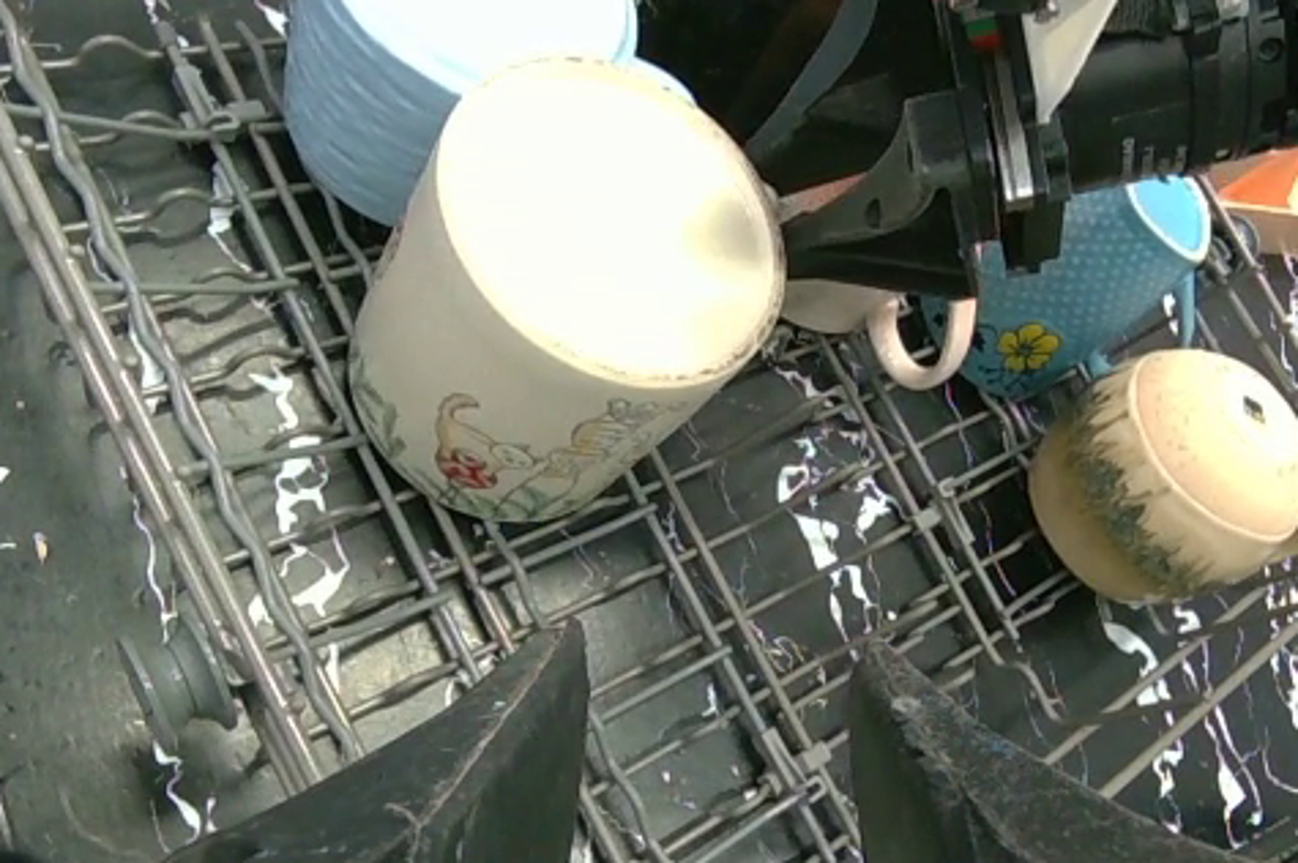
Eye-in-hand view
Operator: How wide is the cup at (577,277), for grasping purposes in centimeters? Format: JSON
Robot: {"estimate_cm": 9.0}
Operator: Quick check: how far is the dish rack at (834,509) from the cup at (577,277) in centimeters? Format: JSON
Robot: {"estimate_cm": 19.8}
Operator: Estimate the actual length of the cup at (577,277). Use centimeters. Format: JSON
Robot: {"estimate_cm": 14.1}
